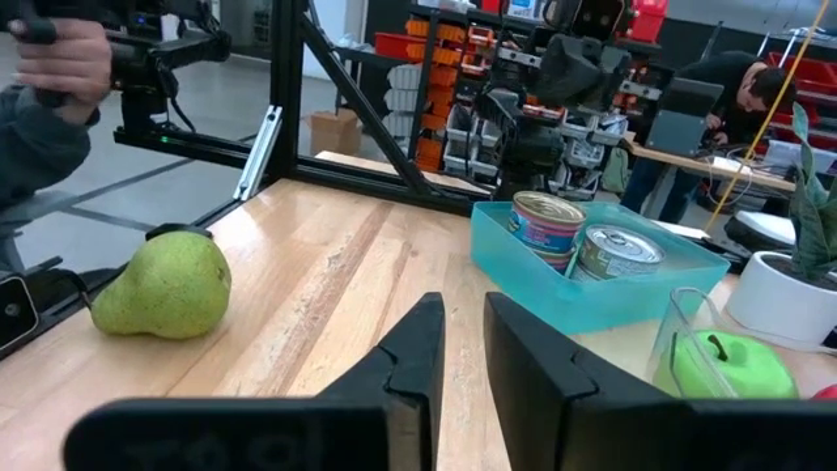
- Would it be wrong to deny that the green apple located at column 746, row 361 is to the left of the pear located at column 164, row 301, from the camera's perspective? Answer in JSON.
- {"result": "no"}
- Quick one, camera's view: which side of the green apple located at column 746, row 361 is farther from the gripper, left or right? Answer in JSON.
- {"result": "right"}
- To back off from the pear located at column 164, row 301, should the gripper head left or right in the camera's view? Answer in JSON.
- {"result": "right"}
